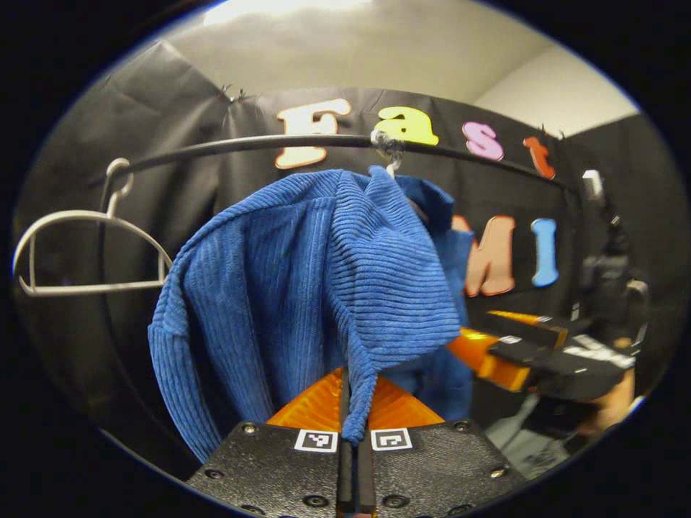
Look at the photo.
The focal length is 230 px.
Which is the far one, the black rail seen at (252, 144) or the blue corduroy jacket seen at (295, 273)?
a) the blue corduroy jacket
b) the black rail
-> b) the black rail
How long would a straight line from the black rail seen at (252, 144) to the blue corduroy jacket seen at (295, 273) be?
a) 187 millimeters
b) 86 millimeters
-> a) 187 millimeters
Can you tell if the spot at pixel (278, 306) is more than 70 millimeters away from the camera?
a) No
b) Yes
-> b) Yes
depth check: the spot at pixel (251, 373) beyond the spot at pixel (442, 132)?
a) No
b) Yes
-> a) No
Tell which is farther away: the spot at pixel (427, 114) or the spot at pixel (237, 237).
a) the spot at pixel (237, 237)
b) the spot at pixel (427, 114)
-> b) the spot at pixel (427, 114)
